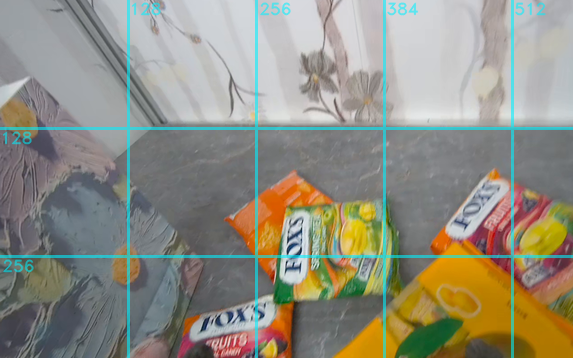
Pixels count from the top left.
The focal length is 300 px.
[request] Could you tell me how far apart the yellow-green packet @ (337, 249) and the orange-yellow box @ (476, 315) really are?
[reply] 0.157 m
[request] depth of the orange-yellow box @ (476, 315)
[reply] 0.221 m
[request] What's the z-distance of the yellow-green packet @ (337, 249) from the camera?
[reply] 0.346 m
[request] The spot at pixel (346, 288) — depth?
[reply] 0.320 m
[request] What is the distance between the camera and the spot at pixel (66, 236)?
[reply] 0.278 m
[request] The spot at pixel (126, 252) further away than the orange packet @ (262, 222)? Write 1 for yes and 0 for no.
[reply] 0
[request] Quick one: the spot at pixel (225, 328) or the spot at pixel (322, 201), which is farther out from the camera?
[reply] The spot at pixel (322, 201)
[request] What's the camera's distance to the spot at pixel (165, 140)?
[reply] 0.786 m
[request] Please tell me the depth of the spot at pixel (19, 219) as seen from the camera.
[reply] 0.247 m
